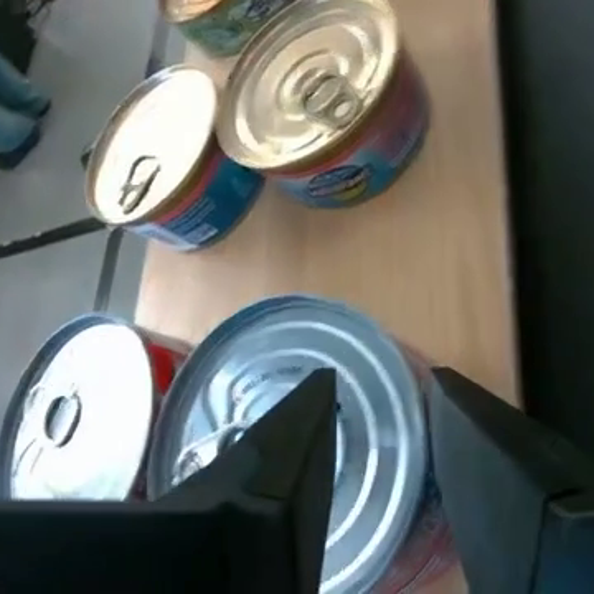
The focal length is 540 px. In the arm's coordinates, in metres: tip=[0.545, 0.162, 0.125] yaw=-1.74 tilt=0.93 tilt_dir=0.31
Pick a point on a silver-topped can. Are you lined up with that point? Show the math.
Silver-topped can: at (96, 378)
Spot straight below the gripper: (535, 465)
Gap right in the image ≈ -0.107 m
Gap up in the image ≈ 0.023 m
Image right, in the arm's axes = (cos(yaw), sin(yaw)) = (cos(-1.74), sin(-1.74)) = (-0.168, -0.986)
Image up, in the arm's axes = (-sin(yaw), cos(yaw)) = (0.986, -0.168)
Move = gap right * image right + gap up * image up = -0.107 * (-0.168, -0.986) + 0.023 * (0.986, -0.168) = (0.041, 0.102) m
New position = tip + move = (0.545, 0.162) + (0.041, 0.102) = (0.586, 0.264) m
Distance to move = sqrt(0.041^2 + 0.102^2) = 0.110 m
Lined up (within 0.02 m)? 0.110 >= 0.02, so no
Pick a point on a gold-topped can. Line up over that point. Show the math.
Gold-topped can: at (324, 104)
Spot straight below the gripper: (535, 465)
Gap right in the image ≈ -0.034 m
Gap up in the image ≈ 0.119 m
Image right, in the arm's axes = (cos(yaw), sin(yaw)) = (cos(-1.74), sin(-1.74)) = (-0.168, -0.986)
Image up, in the arm's axes = (-sin(yaw), cos(yaw)) = (0.986, -0.168)
Move = gap right * image right + gap up * image up = -0.034 * (-0.168, -0.986) + 0.119 * (0.986, -0.168) = (0.123, 0.014) m
New position = tip + move = (0.545, 0.162) + (0.123, 0.014) = (0.668, 0.176) m
Distance to move = sqrt(0.123^2 + 0.014^2) = 0.124 m
Lined up already (within 0.02 m)? 0.124 >= 0.02, so no
